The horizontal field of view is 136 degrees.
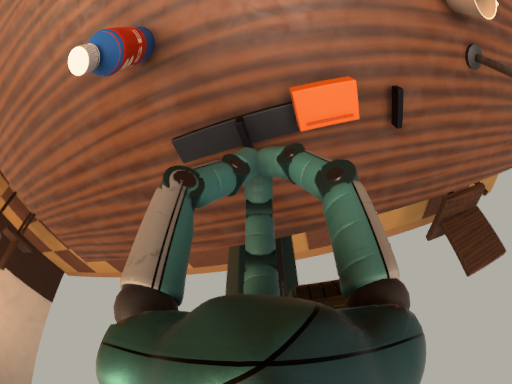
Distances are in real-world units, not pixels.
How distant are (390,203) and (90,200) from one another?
76.4 cm

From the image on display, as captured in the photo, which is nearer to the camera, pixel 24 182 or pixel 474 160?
pixel 474 160

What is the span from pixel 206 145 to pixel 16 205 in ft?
11.026

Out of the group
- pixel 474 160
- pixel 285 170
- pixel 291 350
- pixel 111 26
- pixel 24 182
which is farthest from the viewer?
pixel 24 182

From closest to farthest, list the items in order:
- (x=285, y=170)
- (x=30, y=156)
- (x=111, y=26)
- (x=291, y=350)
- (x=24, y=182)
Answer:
(x=291, y=350) → (x=285, y=170) → (x=111, y=26) → (x=30, y=156) → (x=24, y=182)

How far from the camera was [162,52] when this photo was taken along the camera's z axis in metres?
0.249

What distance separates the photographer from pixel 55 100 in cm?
26.7

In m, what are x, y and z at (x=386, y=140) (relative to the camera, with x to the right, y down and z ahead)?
(0.247, -0.098, 0.349)

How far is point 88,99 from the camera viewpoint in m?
0.281

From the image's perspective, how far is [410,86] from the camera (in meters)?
0.275

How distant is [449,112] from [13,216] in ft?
14.299

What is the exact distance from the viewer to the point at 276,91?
0.299 metres

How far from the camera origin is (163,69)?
26.7 centimetres

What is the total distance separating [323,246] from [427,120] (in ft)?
5.817

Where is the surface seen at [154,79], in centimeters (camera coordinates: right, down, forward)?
(-15.7, -17.4, 27.6)

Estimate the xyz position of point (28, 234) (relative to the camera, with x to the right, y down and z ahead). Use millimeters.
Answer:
(-3653, 682, 2018)

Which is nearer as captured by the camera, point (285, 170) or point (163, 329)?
point (163, 329)

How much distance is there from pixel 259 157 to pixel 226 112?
8.87 inches

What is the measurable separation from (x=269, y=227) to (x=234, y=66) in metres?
0.250

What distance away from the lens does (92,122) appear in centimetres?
31.2

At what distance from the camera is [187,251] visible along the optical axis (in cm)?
6.7

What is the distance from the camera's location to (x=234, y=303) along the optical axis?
0.103 ft
